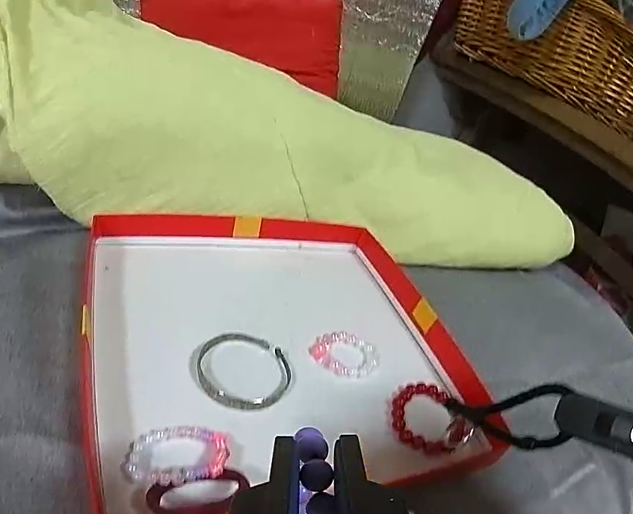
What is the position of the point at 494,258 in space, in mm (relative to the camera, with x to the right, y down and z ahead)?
(217, -3, 534)

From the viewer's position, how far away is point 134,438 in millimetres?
227

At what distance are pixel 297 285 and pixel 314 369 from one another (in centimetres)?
9.5

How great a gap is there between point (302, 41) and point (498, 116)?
57.3cm

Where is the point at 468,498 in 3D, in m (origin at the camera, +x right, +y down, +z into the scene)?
(0.101, 0.153, 0.255)

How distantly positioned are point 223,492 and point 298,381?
104mm

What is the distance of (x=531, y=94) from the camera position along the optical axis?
29.29 inches

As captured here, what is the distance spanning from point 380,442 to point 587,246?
0.812m

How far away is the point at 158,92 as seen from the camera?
1.143 ft

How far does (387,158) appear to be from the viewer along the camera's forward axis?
46.9 cm

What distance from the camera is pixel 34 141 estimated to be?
0.302 metres

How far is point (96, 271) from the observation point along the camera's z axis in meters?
0.331

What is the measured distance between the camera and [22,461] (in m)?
0.191

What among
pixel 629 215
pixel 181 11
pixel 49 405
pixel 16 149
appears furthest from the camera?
pixel 629 215

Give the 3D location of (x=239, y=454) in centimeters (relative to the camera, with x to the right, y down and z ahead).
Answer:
(-4.4, 11.1, 23.9)

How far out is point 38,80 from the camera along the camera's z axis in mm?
301

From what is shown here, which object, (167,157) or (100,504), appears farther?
(167,157)

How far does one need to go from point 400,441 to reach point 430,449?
0.83 inches

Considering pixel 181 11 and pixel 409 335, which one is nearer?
pixel 409 335

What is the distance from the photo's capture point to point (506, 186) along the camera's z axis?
0.550 metres

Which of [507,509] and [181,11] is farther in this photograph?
[181,11]

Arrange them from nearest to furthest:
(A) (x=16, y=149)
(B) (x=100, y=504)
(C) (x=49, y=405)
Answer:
(B) (x=100, y=504)
(C) (x=49, y=405)
(A) (x=16, y=149)

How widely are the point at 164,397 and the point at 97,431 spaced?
1.86 inches
